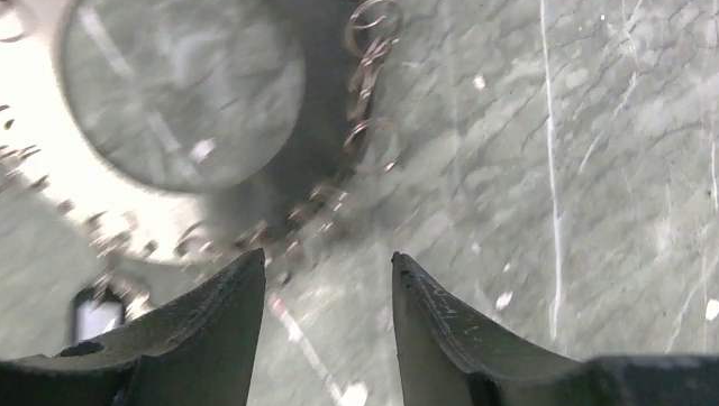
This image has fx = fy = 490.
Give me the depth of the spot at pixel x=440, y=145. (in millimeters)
196 mm
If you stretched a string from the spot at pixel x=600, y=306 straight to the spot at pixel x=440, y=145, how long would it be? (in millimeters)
108 mm
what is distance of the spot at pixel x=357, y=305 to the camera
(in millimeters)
206 mm
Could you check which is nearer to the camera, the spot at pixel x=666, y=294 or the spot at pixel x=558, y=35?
the spot at pixel x=558, y=35
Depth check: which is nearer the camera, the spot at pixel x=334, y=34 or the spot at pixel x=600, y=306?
the spot at pixel x=334, y=34
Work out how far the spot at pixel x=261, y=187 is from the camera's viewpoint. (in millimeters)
189 mm
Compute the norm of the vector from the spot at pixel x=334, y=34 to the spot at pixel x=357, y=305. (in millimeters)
110 mm
